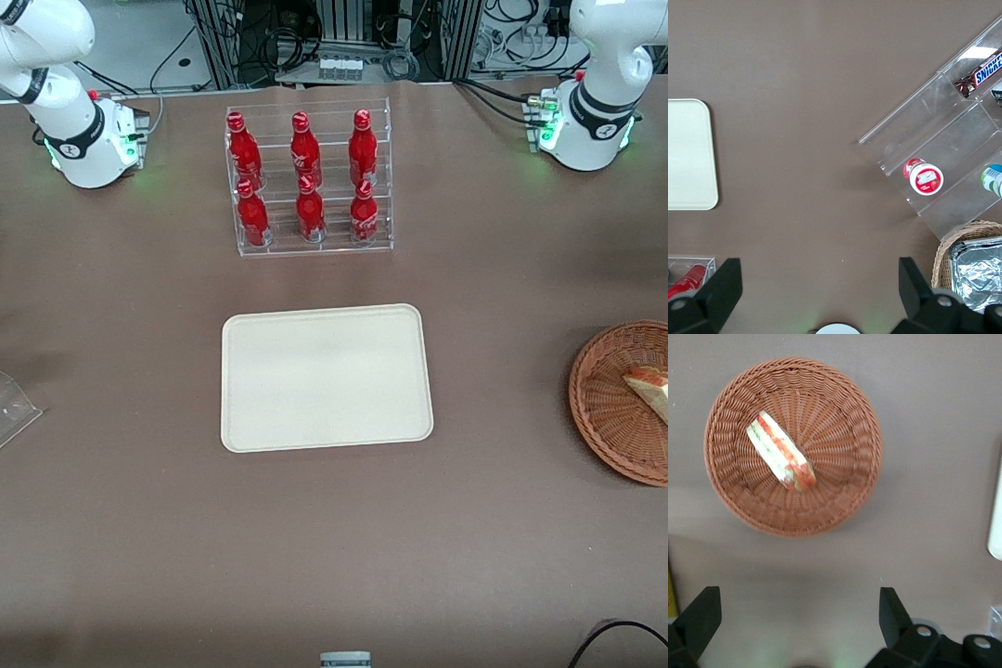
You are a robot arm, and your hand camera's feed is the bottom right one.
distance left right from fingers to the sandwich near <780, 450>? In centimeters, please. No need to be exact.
Should be 5 centimeters left.
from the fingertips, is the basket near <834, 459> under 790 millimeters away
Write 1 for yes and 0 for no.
1
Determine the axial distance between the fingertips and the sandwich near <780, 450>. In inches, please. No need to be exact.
Something like 10 inches.
